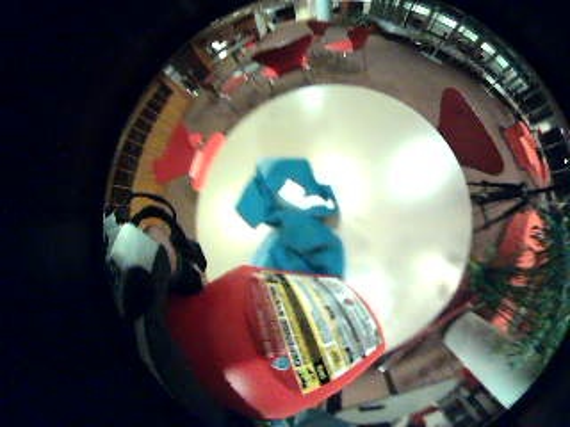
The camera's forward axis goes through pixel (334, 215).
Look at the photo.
Distance of point 239,257 from the lens in inches? Answer in JSON.
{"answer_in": 13.2}
How long would a straight line from point 312,143 to point 239,257 be in inches? Answer in JSON.
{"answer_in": 14.7}
Check: point 426,251 nearer than 5 inches to camera? Answer in JSON.
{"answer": false}
What's the distance from my viewpoint to point 342,125 in inches? Answer in JSON.
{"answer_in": 14.4}
Give the depth of point 248,237 relative to the camera. I need it in inches. Answer in JSON.
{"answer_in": 13.6}
How far would I have to move to get from point 305,173 to point 426,251 in a straight line in inches? Answer in JSON.
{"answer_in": 14.5}
